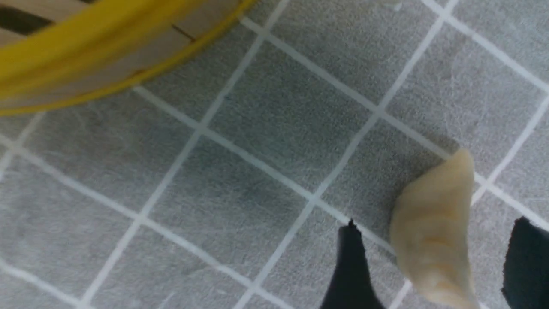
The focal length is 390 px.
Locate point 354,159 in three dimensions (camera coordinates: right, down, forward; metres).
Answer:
(0.027, -0.001, 0.145)

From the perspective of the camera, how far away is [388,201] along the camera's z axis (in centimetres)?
14.7

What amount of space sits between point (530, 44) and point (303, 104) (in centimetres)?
8.6

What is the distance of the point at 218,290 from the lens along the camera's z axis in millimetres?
148

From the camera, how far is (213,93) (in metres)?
0.140

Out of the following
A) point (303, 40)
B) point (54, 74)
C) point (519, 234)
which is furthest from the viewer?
point (303, 40)

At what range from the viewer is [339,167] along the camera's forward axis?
145 mm

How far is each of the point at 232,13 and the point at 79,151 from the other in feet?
0.240

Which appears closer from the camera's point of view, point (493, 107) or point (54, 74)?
point (54, 74)

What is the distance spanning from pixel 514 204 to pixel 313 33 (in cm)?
10.0

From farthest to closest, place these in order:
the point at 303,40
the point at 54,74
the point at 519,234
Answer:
the point at 303,40 → the point at 519,234 → the point at 54,74

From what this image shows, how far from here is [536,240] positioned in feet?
0.316

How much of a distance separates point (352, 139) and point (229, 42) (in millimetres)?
56

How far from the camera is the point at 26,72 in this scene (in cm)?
7.7

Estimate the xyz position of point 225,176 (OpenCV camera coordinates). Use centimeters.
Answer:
(-2.1, 0.5, 14.3)

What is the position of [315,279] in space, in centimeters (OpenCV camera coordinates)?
(1.2, 4.5, 14.9)

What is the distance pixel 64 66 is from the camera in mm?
79

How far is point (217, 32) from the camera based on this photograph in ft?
0.435

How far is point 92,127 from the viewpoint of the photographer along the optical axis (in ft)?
0.458

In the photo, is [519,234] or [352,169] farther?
[352,169]

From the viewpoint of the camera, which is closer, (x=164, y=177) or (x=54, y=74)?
(x=54, y=74)

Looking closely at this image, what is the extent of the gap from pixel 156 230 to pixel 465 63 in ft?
0.423
